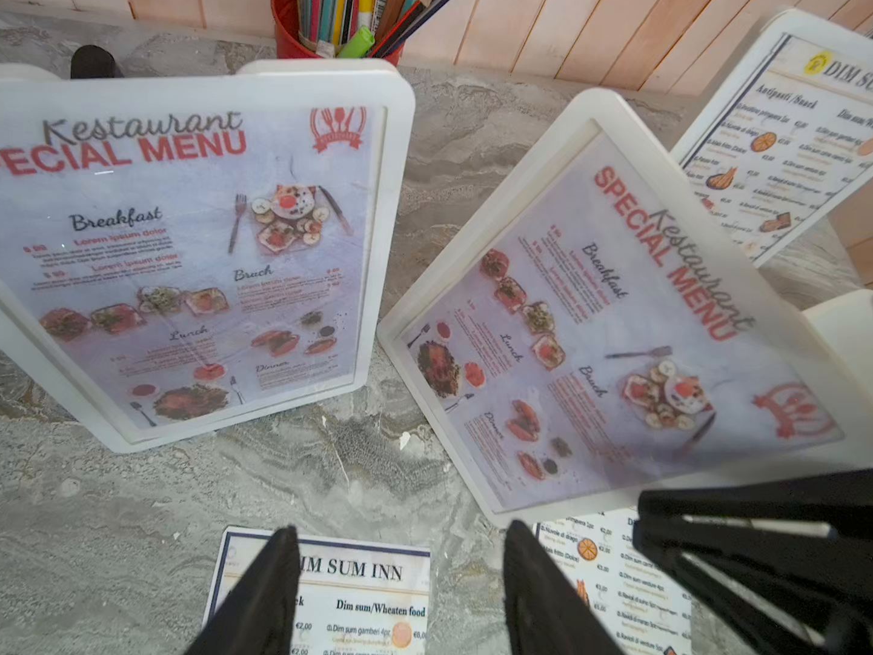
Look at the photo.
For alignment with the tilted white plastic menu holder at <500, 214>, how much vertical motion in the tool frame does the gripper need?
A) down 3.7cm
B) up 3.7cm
B) up 3.7cm
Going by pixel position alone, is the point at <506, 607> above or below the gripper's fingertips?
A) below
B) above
A) below
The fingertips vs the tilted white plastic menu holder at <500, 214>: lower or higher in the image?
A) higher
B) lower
B) lower
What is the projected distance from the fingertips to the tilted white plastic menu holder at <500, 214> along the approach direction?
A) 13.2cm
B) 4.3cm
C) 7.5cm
A) 13.2cm
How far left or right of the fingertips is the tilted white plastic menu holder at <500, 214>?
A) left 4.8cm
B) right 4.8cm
B) right 4.8cm
